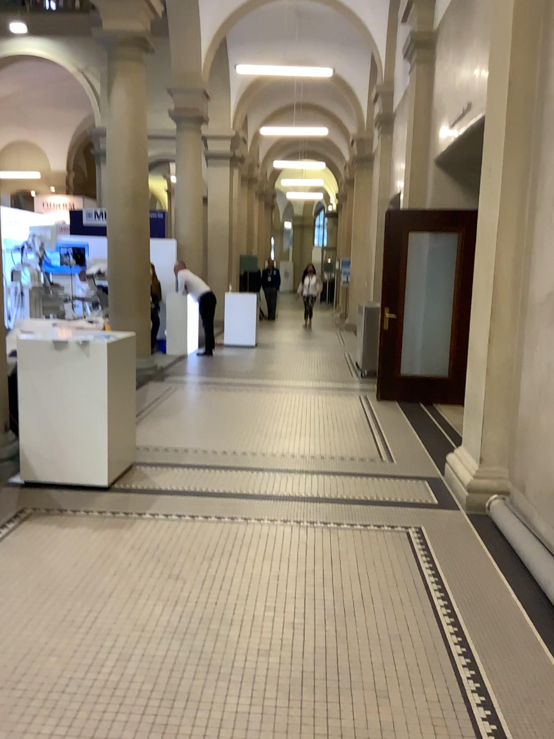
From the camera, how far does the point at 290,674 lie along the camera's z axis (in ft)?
8.19

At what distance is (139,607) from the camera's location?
2.92 m

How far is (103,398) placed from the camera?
444 centimetres

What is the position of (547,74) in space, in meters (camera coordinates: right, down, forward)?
(1.48, -1.62, 3.75)

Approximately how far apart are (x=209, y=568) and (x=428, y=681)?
1.22m

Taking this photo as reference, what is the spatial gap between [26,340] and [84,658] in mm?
2508

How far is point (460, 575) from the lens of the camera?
10.9 feet

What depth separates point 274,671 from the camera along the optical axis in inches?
98.9

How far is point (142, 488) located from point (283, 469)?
999mm

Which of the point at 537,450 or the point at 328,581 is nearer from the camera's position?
the point at 328,581

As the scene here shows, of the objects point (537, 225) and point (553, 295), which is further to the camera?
point (537, 225)

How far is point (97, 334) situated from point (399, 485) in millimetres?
2259

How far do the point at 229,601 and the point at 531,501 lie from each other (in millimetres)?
1885

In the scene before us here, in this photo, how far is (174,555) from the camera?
3441 mm

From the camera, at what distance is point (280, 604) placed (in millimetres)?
2991

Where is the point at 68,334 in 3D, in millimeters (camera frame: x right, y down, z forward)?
(-1381, -232, 4538)

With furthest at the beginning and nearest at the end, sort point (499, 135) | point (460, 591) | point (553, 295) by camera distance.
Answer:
point (499, 135) > point (553, 295) > point (460, 591)

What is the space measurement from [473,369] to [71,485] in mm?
2764

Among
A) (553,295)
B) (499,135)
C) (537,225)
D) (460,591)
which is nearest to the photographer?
(460,591)

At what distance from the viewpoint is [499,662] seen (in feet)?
8.55

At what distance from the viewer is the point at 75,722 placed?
2199mm

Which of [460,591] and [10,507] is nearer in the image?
[460,591]

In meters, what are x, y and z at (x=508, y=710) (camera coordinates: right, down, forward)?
(0.79, 1.16, 2.33)
